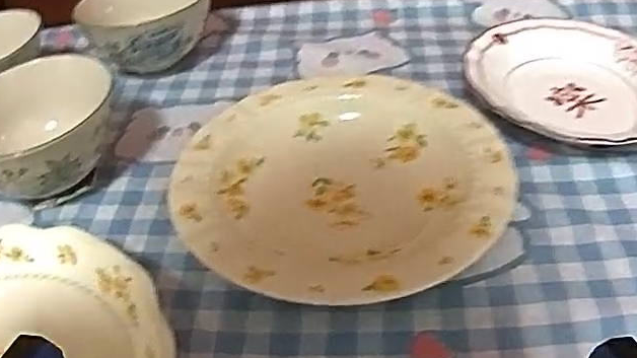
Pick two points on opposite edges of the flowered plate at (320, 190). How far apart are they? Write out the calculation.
Physical span ≈ 20.4 cm
Edge pixels: (169, 201), (515, 180)
Span in pixels = √((515 − 169)² + (201 − 180)²) = 347 px
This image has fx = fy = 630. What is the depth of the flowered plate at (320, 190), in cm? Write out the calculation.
Depth = focal length × physical span / span in pixels = 630 × 20.4 / 347 = 37.0 cm
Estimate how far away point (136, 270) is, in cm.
31.6
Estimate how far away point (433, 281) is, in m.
0.304
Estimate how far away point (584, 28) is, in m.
0.502
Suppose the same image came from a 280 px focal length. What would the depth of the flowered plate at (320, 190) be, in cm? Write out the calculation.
Depth = focal length × physical span / span in pixels = 280 × 20.4 / 347 = 16.5 cm
